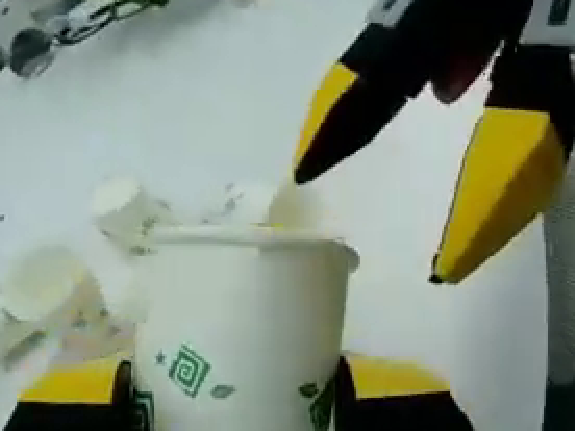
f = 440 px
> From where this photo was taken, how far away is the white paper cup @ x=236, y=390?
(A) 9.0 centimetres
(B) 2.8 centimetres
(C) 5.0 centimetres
(A) 9.0 centimetres
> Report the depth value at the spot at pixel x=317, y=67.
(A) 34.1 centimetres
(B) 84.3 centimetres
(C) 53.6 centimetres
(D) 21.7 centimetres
(C) 53.6 centimetres
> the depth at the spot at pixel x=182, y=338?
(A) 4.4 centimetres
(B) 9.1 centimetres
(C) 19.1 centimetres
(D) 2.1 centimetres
(B) 9.1 centimetres
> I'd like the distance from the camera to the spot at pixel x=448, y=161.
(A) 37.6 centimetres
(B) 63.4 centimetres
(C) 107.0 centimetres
(A) 37.6 centimetres
